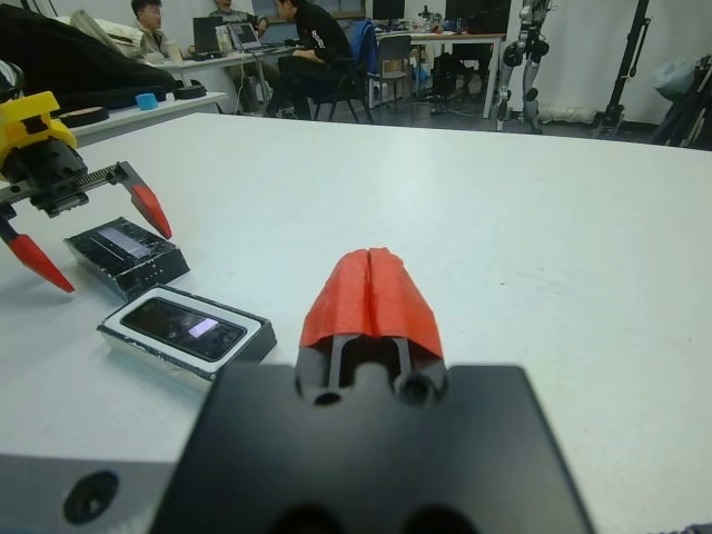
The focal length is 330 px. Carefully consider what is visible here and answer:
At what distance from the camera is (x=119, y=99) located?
109.7 centimetres

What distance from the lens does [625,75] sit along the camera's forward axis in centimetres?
219.9

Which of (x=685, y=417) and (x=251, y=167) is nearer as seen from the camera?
(x=685, y=417)

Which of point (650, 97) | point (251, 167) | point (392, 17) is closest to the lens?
point (251, 167)

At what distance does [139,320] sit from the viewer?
0.221m

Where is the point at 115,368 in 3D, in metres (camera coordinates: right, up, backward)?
(-0.165, -0.053, -0.216)

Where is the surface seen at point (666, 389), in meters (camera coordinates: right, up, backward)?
(0.167, -0.057, -0.181)

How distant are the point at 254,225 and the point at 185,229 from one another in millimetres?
78

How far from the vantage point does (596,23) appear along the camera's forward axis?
2.417 meters

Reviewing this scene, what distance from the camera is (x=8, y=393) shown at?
20.1 centimetres

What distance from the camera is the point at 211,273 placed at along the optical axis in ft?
0.982

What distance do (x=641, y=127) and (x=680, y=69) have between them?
1.789 ft

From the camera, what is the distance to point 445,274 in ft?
0.916

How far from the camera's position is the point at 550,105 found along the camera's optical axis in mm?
2828

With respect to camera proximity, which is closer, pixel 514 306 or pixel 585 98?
pixel 514 306

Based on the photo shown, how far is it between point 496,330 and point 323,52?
305.9cm

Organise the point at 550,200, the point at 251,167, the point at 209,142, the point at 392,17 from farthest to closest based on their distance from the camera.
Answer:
the point at 392,17 → the point at 209,142 → the point at 251,167 → the point at 550,200

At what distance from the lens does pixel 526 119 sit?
274.3 centimetres

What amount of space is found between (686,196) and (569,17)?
312.5cm

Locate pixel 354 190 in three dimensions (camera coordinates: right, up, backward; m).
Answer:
(-0.016, 0.125, -0.425)

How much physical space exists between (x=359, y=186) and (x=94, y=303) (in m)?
0.310

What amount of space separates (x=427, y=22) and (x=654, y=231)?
13.508 feet

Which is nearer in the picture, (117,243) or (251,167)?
(117,243)
